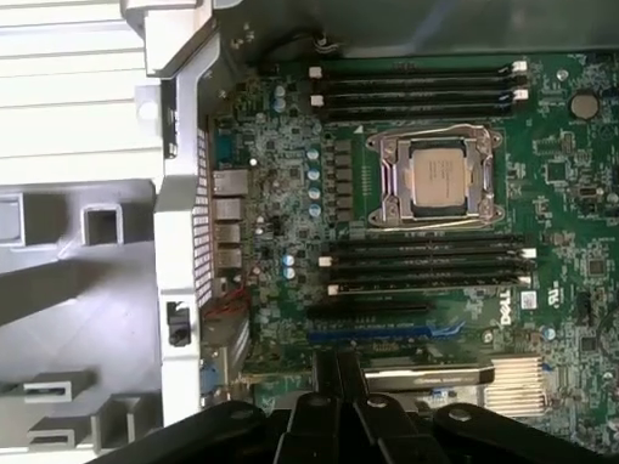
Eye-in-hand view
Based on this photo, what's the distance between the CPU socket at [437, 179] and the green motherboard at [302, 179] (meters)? Around 0.099 m
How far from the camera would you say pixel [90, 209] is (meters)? Around 0.332 m
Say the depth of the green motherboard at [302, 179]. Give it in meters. Around 0.357 m
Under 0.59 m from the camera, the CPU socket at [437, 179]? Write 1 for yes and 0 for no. 1
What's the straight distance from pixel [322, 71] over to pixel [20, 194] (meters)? Around 0.231 m
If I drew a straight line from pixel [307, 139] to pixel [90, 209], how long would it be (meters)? Around 0.163 m
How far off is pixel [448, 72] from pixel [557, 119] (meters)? Around 0.090 m
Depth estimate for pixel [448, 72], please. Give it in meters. Around 0.352 m
